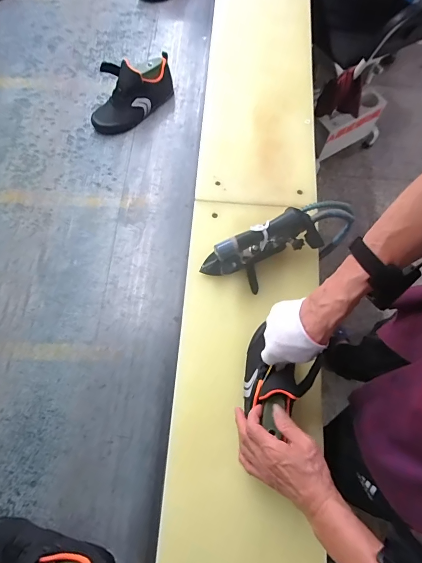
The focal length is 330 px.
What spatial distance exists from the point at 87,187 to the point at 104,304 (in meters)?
0.30

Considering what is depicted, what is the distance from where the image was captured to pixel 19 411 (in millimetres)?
639

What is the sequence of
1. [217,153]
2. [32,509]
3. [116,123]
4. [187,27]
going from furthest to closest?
[187,27]
[116,123]
[217,153]
[32,509]

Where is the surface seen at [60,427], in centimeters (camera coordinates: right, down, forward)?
(-28.5, 27.7, 63.1)

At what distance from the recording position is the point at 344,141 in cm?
165.9

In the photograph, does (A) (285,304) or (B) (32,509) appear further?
(B) (32,509)

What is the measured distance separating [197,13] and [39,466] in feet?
4.17

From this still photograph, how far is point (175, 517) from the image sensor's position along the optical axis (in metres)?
0.54

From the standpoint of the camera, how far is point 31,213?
778 millimetres

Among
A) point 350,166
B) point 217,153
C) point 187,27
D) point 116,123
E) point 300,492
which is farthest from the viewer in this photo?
point 350,166

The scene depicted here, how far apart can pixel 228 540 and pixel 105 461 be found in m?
0.25

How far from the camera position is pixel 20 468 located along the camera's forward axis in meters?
0.61

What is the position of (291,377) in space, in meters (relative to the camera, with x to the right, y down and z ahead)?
(0.127, 0.152, 0.527)

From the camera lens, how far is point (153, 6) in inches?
40.89

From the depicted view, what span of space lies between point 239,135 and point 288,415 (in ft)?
2.01

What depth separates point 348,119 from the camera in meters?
1.38

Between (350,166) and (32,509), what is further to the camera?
(350,166)

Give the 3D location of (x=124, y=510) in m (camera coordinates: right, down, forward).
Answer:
(-0.152, 0.403, 0.584)

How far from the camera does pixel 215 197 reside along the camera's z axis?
72.7 cm

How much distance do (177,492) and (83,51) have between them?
3.766 ft

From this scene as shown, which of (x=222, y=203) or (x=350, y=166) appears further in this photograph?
(x=350, y=166)

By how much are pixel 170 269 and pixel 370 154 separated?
143.4 centimetres

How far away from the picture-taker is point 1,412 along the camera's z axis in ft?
2.09
